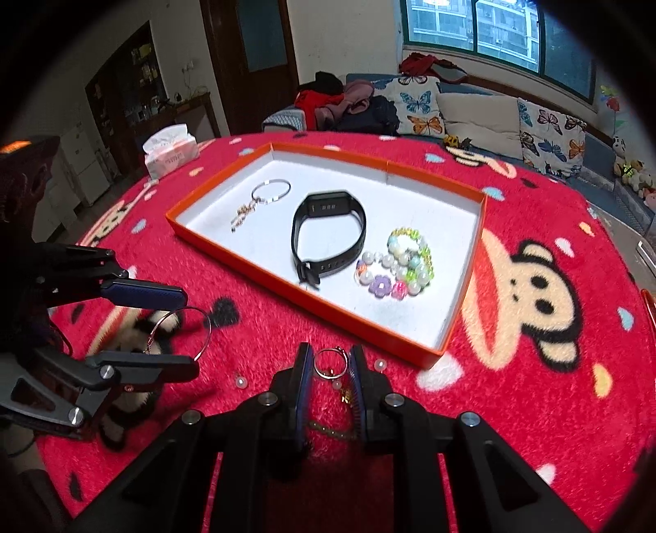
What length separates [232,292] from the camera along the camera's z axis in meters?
0.201

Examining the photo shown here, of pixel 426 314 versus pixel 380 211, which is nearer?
pixel 426 314

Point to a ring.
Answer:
[331,363]

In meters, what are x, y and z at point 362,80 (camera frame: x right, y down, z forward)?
(0.220, -1.315, 1.239)

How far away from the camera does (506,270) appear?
0.614ft

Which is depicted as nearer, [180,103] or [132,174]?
[180,103]

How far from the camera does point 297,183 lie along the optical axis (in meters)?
0.294

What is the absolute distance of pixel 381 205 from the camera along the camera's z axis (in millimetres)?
253

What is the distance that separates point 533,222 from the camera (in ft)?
0.723

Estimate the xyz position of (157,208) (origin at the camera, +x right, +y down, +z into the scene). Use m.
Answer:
(-0.278, -0.122, 0.327)

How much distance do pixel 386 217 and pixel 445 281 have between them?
90 mm

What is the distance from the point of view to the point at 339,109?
122.1cm

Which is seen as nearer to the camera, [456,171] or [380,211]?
[380,211]

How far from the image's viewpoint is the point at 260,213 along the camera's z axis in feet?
0.863

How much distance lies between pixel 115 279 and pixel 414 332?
0.659 feet

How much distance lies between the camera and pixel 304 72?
59.54 inches

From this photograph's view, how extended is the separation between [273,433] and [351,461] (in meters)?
0.080

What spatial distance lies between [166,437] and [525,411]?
0.192m
